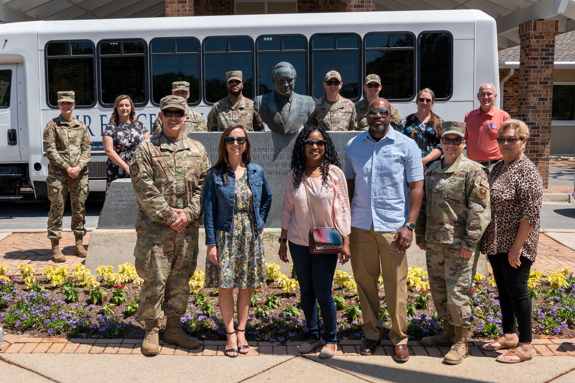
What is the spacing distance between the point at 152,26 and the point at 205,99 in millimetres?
1509

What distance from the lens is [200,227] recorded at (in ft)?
20.1

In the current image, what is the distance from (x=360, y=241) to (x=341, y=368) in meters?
0.91

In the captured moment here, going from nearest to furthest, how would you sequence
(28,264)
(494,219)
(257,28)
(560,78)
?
(494,219)
(28,264)
(257,28)
(560,78)

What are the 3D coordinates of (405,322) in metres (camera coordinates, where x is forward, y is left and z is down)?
(4.04, -0.86, 0.95)

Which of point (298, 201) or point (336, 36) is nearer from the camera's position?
point (298, 201)

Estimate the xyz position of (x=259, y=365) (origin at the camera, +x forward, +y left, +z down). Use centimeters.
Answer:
(389, 20, 122)

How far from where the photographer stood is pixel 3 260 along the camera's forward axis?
657 cm

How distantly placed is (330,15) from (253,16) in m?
1.30

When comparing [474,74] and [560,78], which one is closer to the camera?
[474,74]

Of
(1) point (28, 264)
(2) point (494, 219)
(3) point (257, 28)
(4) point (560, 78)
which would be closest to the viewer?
(2) point (494, 219)

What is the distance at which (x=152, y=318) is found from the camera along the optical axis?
13.3ft

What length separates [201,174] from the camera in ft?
13.7

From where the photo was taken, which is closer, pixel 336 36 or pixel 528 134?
pixel 528 134

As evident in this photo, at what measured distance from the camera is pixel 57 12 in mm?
13834

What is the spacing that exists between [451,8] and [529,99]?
3785mm

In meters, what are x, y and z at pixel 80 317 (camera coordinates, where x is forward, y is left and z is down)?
(4.70, 1.75, 1.06)

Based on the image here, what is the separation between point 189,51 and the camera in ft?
31.3

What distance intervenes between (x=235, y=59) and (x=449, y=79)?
12.0 feet

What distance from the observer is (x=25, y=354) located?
3.98 meters

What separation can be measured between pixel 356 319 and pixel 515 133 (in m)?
1.97

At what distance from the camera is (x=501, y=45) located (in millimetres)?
16109

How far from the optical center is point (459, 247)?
387 cm
